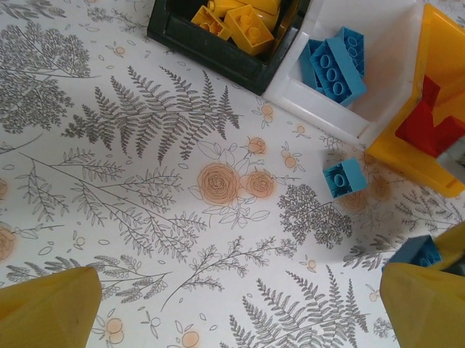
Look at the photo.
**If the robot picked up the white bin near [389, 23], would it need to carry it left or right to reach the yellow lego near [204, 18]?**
left

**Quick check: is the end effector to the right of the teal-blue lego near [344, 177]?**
no

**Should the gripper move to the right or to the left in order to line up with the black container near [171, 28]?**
left

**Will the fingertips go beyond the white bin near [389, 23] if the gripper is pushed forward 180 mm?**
no

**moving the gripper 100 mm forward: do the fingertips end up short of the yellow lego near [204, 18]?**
yes

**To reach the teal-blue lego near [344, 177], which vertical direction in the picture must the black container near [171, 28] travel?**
down

